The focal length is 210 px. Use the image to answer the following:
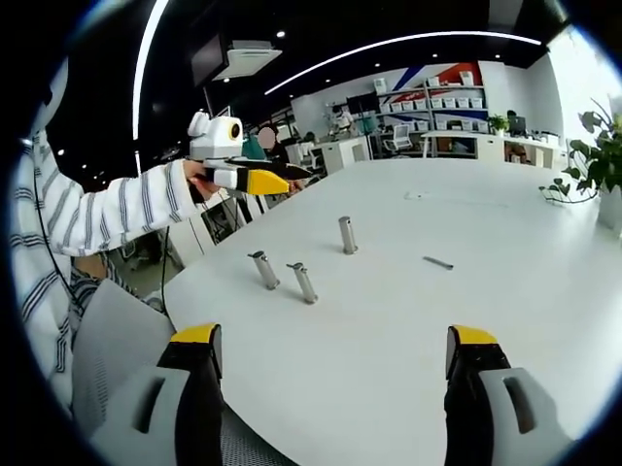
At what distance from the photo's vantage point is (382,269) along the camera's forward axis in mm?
303

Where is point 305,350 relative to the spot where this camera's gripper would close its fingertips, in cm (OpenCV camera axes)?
(-2.5, 6.8, 8.4)

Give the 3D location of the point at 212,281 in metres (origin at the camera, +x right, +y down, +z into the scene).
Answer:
(-0.239, 0.093, 0.387)

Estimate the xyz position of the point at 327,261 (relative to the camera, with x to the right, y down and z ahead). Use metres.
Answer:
(0.005, 0.042, 0.357)

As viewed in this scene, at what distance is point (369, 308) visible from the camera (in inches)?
9.61

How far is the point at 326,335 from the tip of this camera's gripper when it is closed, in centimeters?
11.1

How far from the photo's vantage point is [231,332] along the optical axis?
253mm

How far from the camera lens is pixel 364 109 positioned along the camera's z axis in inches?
128.15

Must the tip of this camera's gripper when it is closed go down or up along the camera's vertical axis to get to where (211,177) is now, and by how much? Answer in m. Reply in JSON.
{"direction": "up", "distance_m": 0.146}

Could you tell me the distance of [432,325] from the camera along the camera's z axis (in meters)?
0.19

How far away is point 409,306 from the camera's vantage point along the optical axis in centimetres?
22.8

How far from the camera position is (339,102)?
15.758 feet

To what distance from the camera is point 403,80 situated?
3760mm

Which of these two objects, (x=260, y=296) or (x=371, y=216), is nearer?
(x=260, y=296)

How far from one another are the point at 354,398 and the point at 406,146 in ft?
15.56

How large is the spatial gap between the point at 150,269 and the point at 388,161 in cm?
370.2

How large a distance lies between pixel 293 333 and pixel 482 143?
9.570 feet

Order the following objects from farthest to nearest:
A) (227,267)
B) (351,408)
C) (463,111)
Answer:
(463,111) → (227,267) → (351,408)

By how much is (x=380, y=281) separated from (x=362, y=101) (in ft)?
12.97

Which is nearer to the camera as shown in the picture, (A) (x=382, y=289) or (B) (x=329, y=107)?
(A) (x=382, y=289)

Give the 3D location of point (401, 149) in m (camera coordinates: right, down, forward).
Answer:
(1.753, -1.983, 4.119)

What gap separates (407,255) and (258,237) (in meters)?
0.38

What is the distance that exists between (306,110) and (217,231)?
4.75 meters

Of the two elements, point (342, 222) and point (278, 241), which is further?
point (278, 241)

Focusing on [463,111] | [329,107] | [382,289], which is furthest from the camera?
[329,107]

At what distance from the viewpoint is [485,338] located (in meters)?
0.10

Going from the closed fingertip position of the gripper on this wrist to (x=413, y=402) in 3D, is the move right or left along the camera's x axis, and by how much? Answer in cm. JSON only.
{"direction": "right", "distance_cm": 7.6}
